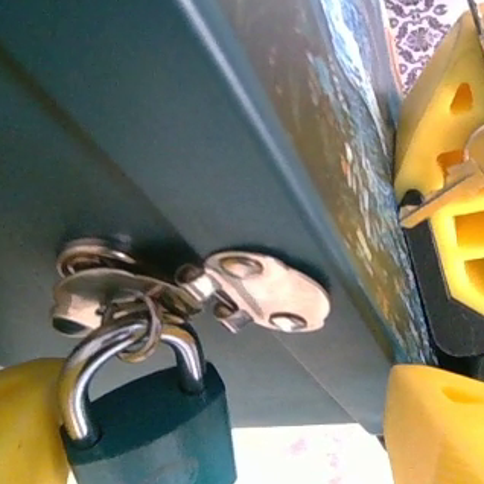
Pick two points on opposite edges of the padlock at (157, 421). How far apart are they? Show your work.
Actual size: about 2.3 cm
Opposite edges: (63, 437), (227, 410)
Apparent size = sqrt((227 - 63)^2 + (437 - 410)^2) = 166 px
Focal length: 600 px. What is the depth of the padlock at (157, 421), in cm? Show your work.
Depth = focal length * actual size / apparent size = 600 * 2.3 / 166 = 8.3 cm
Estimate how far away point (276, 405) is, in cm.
12.3
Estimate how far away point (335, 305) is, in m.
0.07
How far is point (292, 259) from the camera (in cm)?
6.6
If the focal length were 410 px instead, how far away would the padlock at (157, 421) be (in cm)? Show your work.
Depth = focal length * actual size / apparent size = 410 * 2.3 / 166 = 5.7 cm
